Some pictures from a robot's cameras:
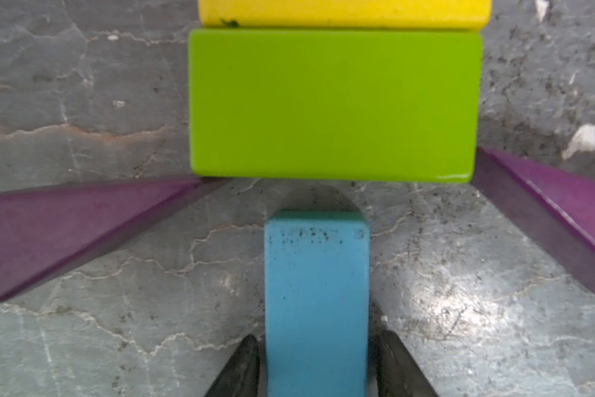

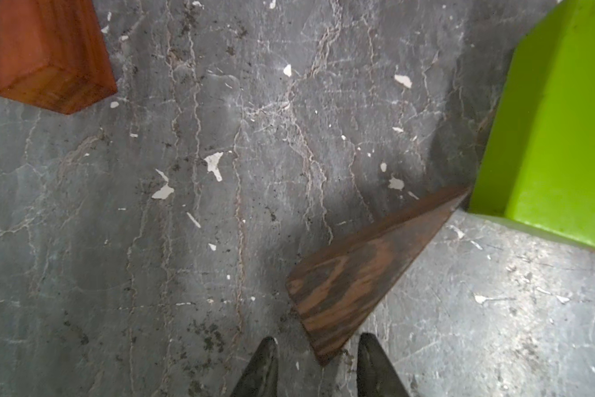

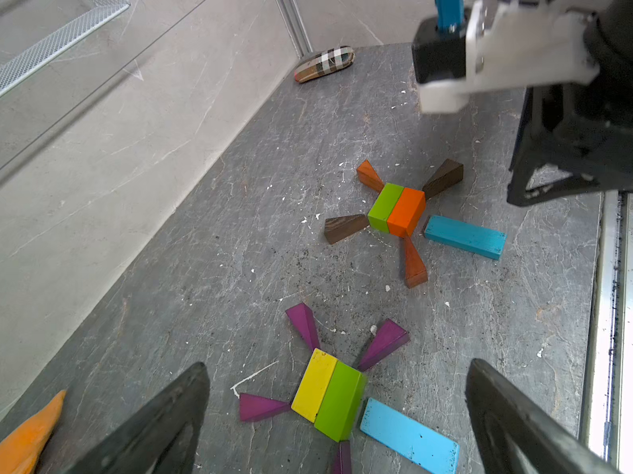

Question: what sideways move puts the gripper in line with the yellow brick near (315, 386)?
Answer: That's 1 inch left.

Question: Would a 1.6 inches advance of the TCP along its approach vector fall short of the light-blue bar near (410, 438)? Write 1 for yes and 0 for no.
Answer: 1

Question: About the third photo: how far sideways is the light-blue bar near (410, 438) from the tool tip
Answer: Probably 3 inches right.

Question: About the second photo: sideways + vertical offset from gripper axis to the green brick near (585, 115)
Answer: Slide 3 inches right and 3 inches up.

